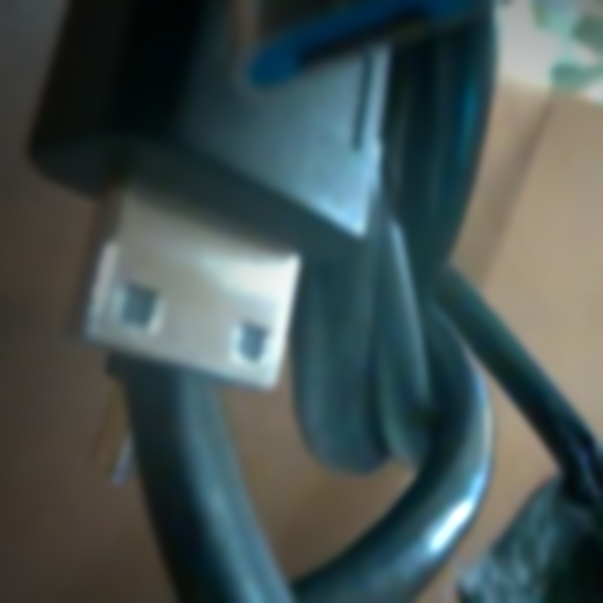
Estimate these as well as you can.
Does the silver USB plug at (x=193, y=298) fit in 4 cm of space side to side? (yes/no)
yes

